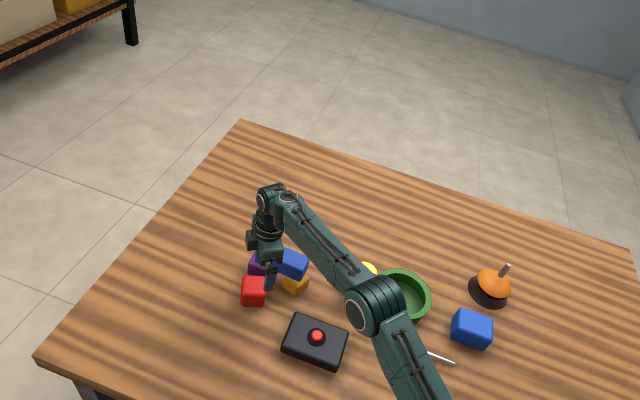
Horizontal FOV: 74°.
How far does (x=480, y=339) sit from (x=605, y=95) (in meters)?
4.337

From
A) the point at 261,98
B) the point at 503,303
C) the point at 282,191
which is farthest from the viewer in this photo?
the point at 261,98

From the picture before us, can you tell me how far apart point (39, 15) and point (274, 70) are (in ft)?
5.263

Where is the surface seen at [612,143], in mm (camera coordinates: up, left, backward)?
(477, -2471, -3617)

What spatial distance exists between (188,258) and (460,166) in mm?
2324

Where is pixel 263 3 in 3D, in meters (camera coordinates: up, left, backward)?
(2.042, 0.587, -4.449)

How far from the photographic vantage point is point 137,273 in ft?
3.474

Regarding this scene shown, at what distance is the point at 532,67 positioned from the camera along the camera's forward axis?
449.6 centimetres

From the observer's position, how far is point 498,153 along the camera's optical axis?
3192 millimetres

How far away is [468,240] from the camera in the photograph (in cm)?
134.8

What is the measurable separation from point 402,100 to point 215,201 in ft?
8.444

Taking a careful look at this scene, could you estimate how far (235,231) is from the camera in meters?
1.209

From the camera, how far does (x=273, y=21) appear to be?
417.1 centimetres

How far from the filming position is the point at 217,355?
94.9 cm

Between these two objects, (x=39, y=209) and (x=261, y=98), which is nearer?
(x=39, y=209)

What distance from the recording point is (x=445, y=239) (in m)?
1.334

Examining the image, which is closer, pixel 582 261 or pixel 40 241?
pixel 582 261

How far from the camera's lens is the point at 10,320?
5.561ft

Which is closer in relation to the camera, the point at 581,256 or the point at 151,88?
the point at 581,256

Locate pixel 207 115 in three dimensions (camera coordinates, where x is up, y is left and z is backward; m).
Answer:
(0.571, 0.760, -2.891)

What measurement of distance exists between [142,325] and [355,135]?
7.505ft

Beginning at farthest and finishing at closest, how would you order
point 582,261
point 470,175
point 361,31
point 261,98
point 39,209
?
point 361,31
point 261,98
point 470,175
point 39,209
point 582,261

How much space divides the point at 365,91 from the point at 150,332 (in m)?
2.909
